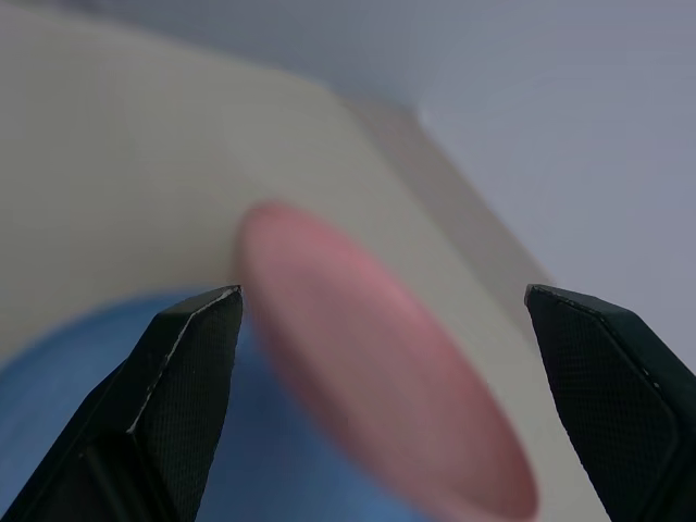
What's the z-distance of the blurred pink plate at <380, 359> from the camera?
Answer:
25.2 cm
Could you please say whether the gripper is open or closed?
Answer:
The gripper is open.
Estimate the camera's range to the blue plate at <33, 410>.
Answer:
12.9 cm
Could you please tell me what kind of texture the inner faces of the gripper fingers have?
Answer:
A fine grid-like texture
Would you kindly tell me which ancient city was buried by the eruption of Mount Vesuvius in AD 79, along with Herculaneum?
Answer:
Pompeii
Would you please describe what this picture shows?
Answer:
A blurry, tilted close-up shows a pink oval dish-like object and a rounded blue object on a pale surface, with two black gripper fingers at the sides.
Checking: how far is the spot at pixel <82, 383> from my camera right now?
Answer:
14.3 cm
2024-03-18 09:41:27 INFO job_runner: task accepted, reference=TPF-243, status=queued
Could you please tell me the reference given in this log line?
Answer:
TPF-243
